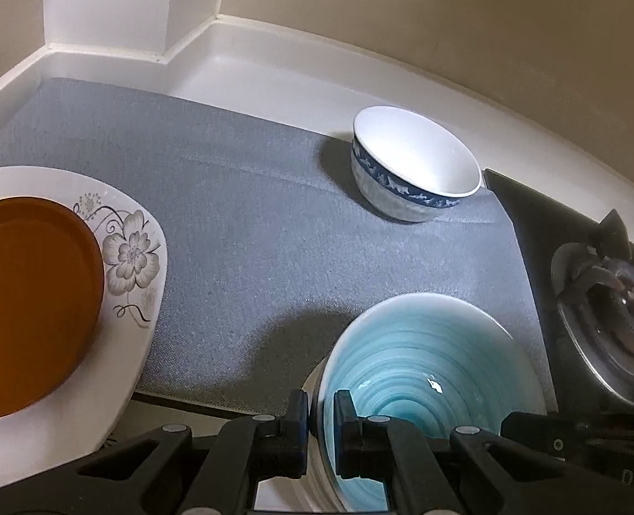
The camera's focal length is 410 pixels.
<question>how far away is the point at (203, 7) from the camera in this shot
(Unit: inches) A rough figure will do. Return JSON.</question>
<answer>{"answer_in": 15}</answer>
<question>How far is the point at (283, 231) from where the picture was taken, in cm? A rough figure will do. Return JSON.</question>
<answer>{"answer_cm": 31}</answer>
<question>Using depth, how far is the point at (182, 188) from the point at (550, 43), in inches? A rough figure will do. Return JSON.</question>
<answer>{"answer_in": 18}</answer>
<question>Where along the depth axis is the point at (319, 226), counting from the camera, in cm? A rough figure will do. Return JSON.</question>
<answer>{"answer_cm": 32}</answer>
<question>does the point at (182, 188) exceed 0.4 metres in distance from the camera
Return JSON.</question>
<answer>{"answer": false}</answer>
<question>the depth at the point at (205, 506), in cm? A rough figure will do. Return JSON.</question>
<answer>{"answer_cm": 6}</answer>
